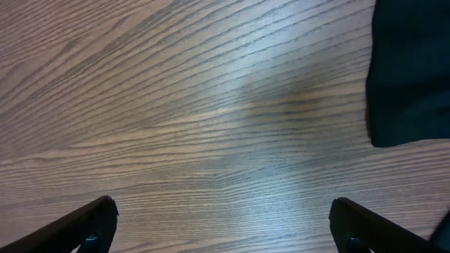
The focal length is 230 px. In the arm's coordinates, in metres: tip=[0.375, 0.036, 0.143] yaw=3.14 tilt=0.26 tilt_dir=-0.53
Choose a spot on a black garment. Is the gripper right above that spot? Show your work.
Black garment: pixel (408, 79)
Where the gripper would land: (256, 117)
Error right in the picture ≈ 0.127 m
Error up in the picture ≈ 0.043 m
Picture right, in the arm's axes = (cos(yaw), sin(yaw)) = (cos(3.14), sin(3.14)) = (-1.000, 0.002)
Picture up, in the arm's axes = (-sin(yaw), cos(yaw)) = (-0.002, -1.000)
Move = error right · picture right + error up · picture up = 0.127 · (-1.000, 0.002) + 0.043 · (-0.002, -1.000) = (-0.127, -0.043) m
Target = tip + move = (0.375, 0.036) + (-0.127, -0.043) = (0.248, -0.007) m
Distance to move = √((-0.127)² + (-0.043)²) = 0.134 m
Lined up (within 0.02 m)? 0.134 ≥ 0.02, so no
